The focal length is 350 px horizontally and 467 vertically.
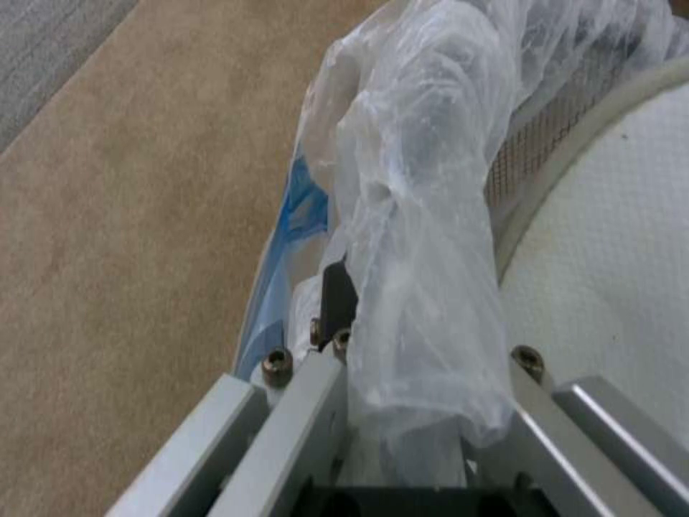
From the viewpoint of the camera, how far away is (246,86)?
0.608 m

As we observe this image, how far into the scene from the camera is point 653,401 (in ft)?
0.446

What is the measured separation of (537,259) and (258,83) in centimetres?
56.3

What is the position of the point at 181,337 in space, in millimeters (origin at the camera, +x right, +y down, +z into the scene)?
(-204, 74, 433)

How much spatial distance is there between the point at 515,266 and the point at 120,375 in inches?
17.15

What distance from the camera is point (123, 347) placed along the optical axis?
1.386 feet

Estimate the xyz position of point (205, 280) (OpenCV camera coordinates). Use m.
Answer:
(-0.186, 0.023, 0.464)

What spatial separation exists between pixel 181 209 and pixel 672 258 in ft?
1.700

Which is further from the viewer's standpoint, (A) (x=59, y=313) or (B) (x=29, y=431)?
(A) (x=59, y=313)

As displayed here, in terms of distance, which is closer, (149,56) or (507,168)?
(507,168)

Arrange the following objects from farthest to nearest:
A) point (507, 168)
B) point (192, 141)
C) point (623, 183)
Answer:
point (192, 141) → point (507, 168) → point (623, 183)

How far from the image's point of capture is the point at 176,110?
573 mm

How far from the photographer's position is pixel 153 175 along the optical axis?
20.53 inches

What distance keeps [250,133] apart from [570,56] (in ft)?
1.625

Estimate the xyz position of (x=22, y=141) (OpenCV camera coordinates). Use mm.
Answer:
(-491, -131, 526)

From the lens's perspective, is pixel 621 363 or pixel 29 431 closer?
pixel 621 363

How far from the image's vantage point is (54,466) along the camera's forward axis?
1.217ft

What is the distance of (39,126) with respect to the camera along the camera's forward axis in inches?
21.27

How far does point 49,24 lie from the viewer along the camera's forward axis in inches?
24.85

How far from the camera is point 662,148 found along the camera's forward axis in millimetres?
133

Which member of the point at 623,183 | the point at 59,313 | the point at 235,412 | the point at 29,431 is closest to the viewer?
the point at 235,412

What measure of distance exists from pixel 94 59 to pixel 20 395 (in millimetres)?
436

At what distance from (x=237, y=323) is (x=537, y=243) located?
1.217ft
